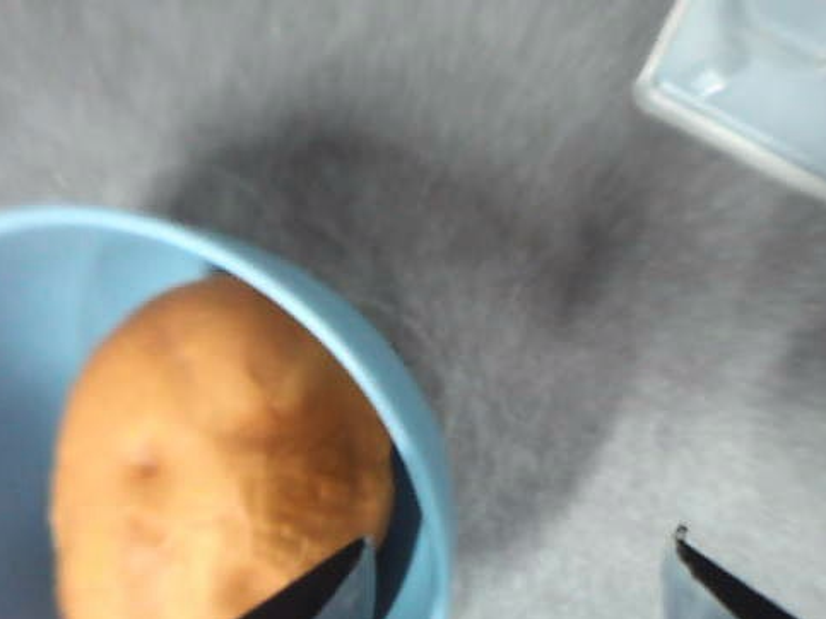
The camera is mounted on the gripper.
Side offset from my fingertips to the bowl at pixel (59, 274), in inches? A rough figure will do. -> left by 3 inches
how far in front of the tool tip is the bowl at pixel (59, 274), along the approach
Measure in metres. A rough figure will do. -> 0.03 metres
